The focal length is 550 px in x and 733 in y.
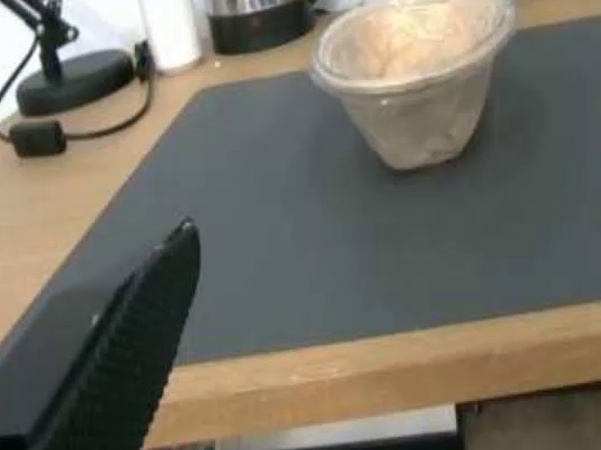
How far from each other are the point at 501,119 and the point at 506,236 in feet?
0.464

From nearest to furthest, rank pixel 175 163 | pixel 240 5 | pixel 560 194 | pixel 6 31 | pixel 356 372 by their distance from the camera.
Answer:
pixel 356 372 → pixel 560 194 → pixel 175 163 → pixel 240 5 → pixel 6 31

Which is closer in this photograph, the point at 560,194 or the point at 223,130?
the point at 560,194

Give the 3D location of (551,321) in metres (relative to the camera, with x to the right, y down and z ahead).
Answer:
(0.115, 0.034, 0.238)

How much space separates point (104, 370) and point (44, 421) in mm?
11

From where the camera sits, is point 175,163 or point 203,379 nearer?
point 203,379

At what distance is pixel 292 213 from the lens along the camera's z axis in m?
0.376

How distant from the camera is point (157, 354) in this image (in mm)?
101

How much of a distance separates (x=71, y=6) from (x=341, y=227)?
766mm

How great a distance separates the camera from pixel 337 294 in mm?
297

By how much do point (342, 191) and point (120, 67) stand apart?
1.613ft

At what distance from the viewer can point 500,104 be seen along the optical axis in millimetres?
433

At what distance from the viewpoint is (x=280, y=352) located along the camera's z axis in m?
0.275

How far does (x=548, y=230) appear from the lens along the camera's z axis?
0.950 feet

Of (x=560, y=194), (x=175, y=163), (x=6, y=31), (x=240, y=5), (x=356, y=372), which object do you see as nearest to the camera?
(x=356, y=372)

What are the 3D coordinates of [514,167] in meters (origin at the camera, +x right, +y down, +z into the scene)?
(0.144, -0.028, 0.349)

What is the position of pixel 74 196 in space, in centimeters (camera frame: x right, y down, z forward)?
(-19.2, -1.9, 49.6)

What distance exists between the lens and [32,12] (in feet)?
2.473

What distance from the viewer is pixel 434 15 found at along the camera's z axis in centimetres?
45.3

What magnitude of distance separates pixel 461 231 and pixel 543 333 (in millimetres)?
83

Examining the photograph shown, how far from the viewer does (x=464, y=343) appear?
24.5 centimetres

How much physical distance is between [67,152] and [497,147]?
1.440 feet

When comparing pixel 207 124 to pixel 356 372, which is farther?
pixel 207 124
